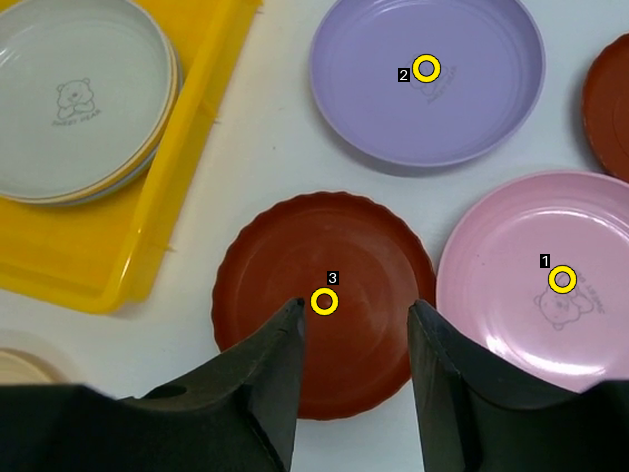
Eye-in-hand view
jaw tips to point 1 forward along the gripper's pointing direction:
11.9 centimeters
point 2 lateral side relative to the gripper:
right
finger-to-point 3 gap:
19.9 centimeters
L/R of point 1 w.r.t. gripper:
right
